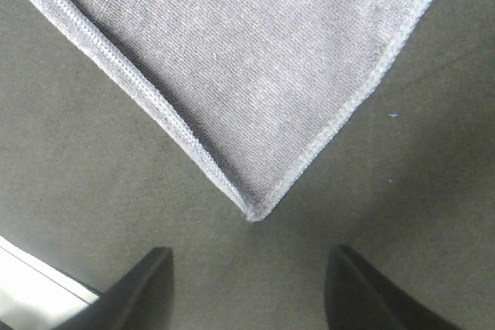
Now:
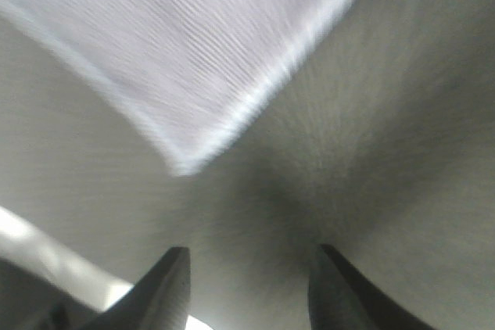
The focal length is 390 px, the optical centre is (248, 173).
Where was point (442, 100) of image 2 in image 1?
[402, 186]
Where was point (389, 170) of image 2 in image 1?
[371, 236]
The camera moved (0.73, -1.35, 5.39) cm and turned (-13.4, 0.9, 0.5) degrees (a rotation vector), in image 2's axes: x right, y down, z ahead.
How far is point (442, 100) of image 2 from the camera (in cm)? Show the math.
Match in image 1: (402, 186)
Lens distortion: small
Without the rotation = (402, 186) rotated by (13.4, -0.9, -0.5) degrees = (398, 93)
Parallax in x = 398 - 442 = -44 px
Pixels from centre = 398 - 248 = 150 px
Depth = (focal length * move right - pixels from centre * move ahead) / parallax = (390 * 0.73 - 150 * 5.39) / (-44) = (284.7 - 808.5) / (-44) = -523.8 / (-44) = 11.9 cm
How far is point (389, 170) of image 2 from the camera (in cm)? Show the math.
Match in image 1: (371, 236)
Lens distortion: small
Without the rotation = (371, 236) rotated by (13.4, -0.9, -0.5) degrees = (363, 143)
Parallax in y = 143 - 170 = -27 px
Pixels from centre = 143 - 173 = -30 px
Depth = (focal length * move down - pixels from centre * move ahead) / parallax = (390 * (-1.35) - (-30) * 5.39) / (-27) = (-526.5 - (-161.7)) / (-27) = -364.8 / (-27) = 13.5 cm
